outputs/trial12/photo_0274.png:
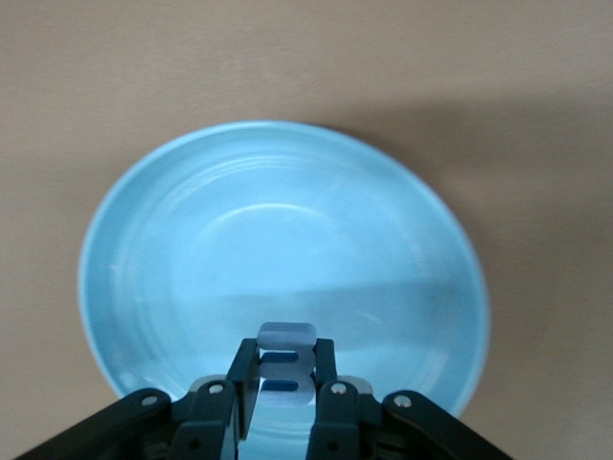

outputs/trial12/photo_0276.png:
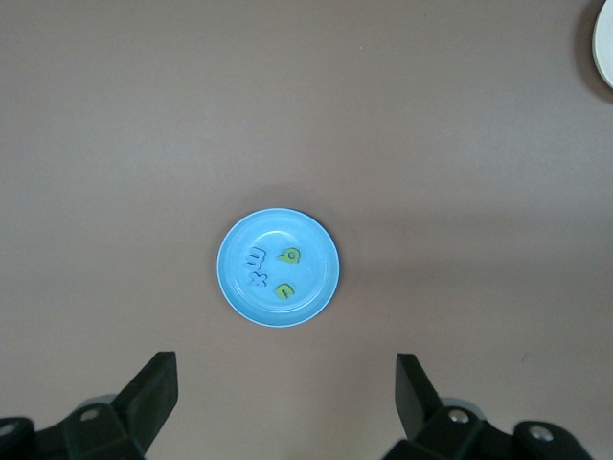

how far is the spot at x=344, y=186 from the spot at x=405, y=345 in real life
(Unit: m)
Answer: Approx. 0.299 m
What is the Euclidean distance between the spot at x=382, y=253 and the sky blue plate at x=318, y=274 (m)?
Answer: Approx. 0.114 m
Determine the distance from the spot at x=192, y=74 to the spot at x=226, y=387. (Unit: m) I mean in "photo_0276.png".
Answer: Approx. 0.536 m
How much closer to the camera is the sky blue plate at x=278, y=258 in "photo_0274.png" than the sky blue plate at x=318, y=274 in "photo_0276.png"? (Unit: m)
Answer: 0.437 m
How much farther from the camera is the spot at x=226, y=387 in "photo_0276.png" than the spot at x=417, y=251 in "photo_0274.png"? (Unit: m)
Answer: 0.484 m
